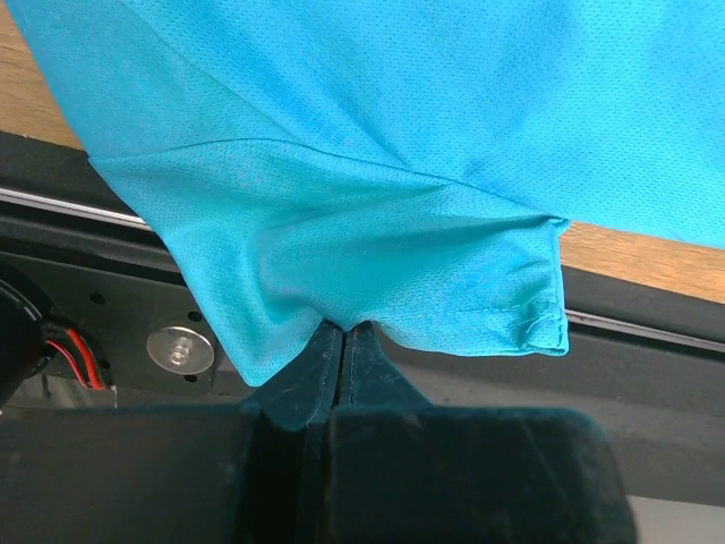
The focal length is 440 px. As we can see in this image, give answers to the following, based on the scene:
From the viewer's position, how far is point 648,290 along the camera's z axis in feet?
0.66

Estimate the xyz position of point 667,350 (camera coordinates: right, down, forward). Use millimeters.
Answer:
(155, 37, 225)

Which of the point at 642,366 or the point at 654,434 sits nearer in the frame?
the point at 642,366

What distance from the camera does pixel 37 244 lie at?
0.18 meters

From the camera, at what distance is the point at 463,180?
14.6cm

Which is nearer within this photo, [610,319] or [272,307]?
[272,307]

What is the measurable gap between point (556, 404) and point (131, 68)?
0.25 meters

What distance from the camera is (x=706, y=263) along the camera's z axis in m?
0.19

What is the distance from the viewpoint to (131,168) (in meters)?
0.14

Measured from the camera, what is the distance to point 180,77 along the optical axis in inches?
4.94

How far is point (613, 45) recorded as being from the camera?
0.13 m

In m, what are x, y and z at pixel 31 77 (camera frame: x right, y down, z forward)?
(-0.108, -0.065, 0.141)

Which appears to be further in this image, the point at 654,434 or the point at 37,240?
the point at 654,434

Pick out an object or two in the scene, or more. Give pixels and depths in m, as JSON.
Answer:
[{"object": "fabric", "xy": [340, 261], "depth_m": 0.145}]

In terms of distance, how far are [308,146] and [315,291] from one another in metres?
0.04

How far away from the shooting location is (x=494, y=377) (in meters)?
0.23

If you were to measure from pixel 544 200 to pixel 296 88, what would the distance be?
3.55 inches

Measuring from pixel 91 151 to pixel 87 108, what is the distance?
1.3cm
